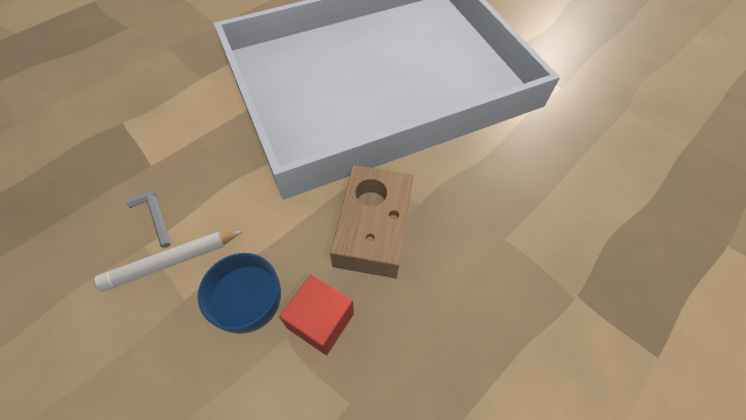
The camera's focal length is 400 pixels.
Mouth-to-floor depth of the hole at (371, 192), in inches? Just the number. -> 0.7
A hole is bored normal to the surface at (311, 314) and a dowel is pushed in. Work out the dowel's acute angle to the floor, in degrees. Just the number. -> 90
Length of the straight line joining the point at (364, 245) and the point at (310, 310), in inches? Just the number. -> 2.1
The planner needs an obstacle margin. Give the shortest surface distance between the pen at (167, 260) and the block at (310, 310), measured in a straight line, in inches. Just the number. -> 2.6
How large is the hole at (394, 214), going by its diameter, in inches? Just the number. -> 0.3
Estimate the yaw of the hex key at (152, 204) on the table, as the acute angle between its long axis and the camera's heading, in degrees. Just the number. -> 30
